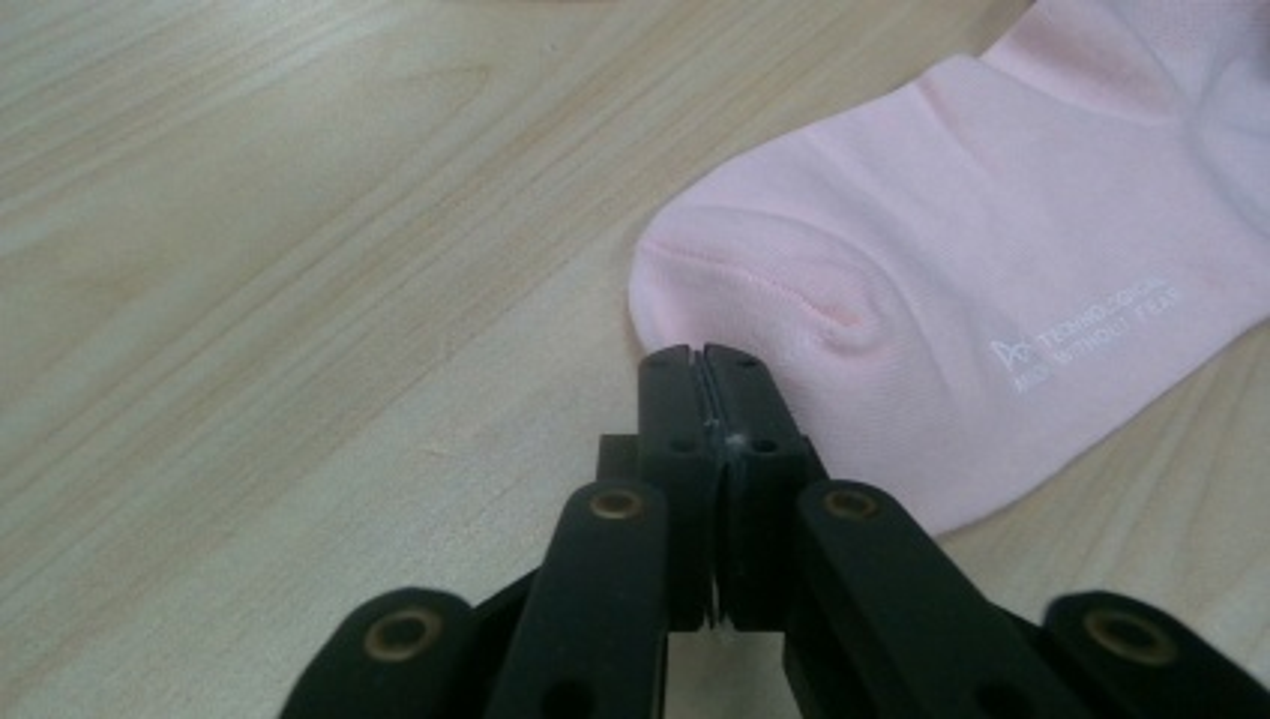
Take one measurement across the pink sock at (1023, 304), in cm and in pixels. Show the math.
Real size ≈ 8.6 cm
Endpoints: (911, 85), (1092, 440)
Size in pixels = √((1092 − 911)² + (440 − 85)²) = 398 px
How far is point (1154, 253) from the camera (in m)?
0.123
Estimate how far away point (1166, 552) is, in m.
0.116
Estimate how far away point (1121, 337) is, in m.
0.125
